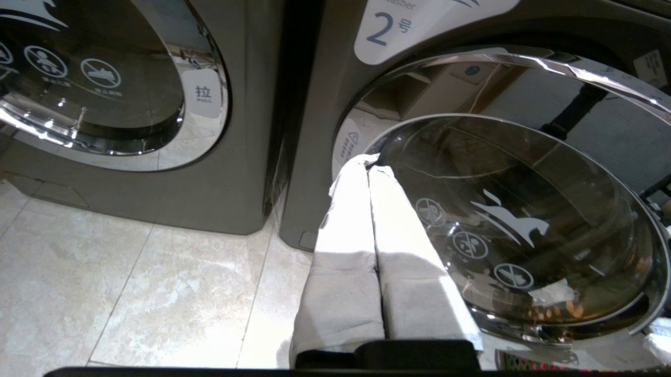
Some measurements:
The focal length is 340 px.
What is the distance between the camera and the point at (267, 324)? A rough figure will do. Spell it out.

thirty-seven inches

Report the depth value at the point at (637, 53). A rough figure will do. Spell it out.

sixteen inches

I need to know: is the point at (123, 173) over 40 inches from the camera? Write 1 for yes and 0 for no.

0

So which is further, the point at (158, 298) or the point at (273, 32)?

the point at (158, 298)

Tell me the distance from the viewpoint to the point at (196, 110). A rough figure will do. Spell it out.

twenty-three inches

The point at (338, 47): less than 40 inches from camera? Write 1 for yes and 0 for no.

1

